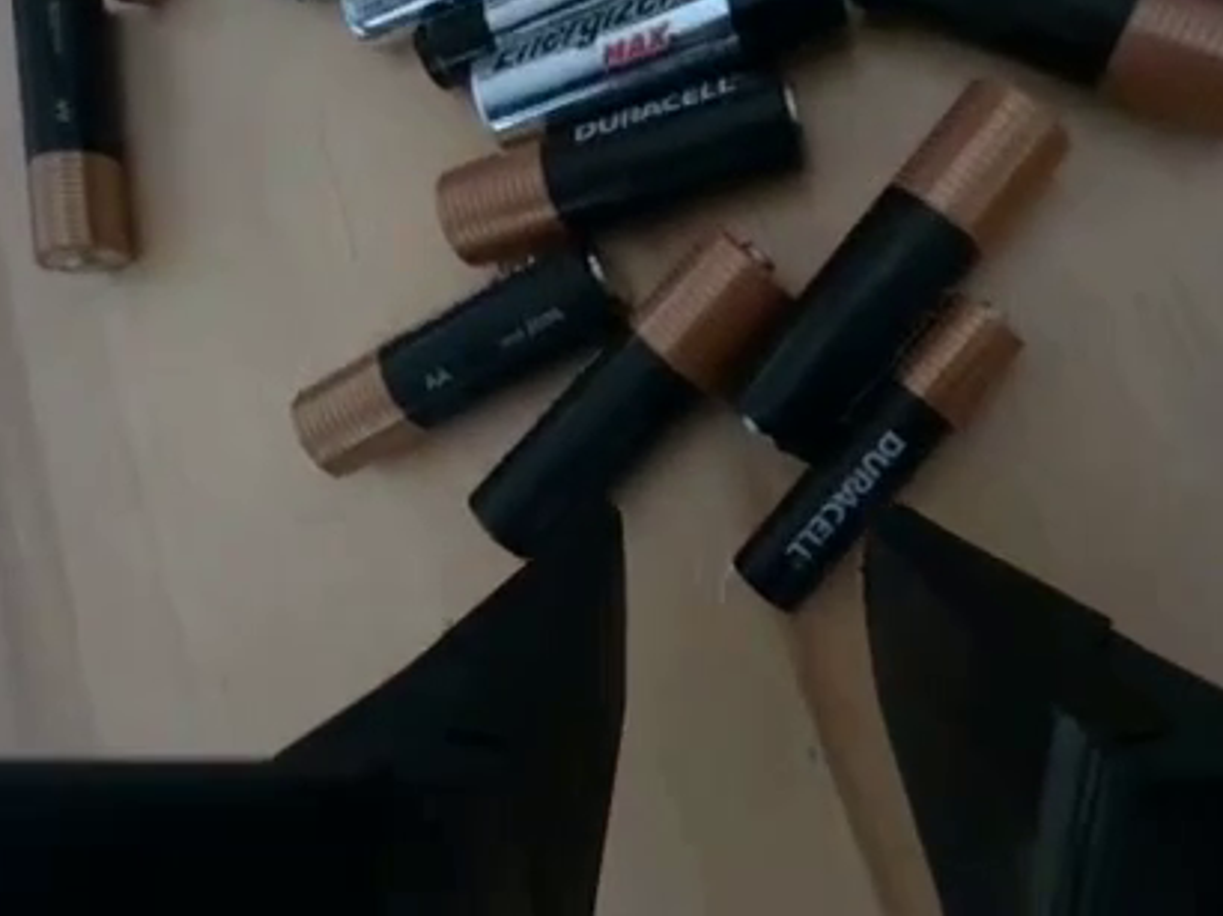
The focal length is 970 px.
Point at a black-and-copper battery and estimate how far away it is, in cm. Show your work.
Pixel: (544, 314)
Edges: (431, 319), (476, 403)
Span in the image = sqrt((476 - 431)^2 + (403 - 319)^2) = 95 px
Real span: about 1.3 cm
Distance from the camera = focal length * real span / span in the image = 970 * 1.3 / 95 = 13.3 cm
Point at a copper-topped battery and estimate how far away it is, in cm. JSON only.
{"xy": [67, 40], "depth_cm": 15.8}
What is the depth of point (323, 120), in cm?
15.1
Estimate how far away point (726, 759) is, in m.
0.123
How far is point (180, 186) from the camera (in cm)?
15.9
